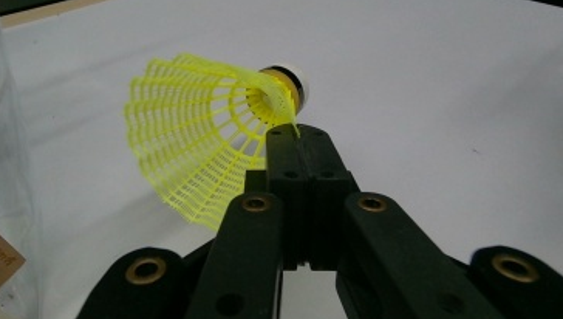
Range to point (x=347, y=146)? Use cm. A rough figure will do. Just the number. 20
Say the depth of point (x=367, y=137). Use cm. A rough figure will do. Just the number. 21
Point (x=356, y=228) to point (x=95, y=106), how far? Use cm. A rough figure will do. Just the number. 22
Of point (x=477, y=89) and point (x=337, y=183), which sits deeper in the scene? point (x=477, y=89)
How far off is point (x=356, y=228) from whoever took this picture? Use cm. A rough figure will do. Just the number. 7
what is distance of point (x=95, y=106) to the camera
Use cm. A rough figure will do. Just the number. 22
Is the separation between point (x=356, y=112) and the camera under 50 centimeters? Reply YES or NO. YES
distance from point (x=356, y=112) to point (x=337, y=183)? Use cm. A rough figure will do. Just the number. 15
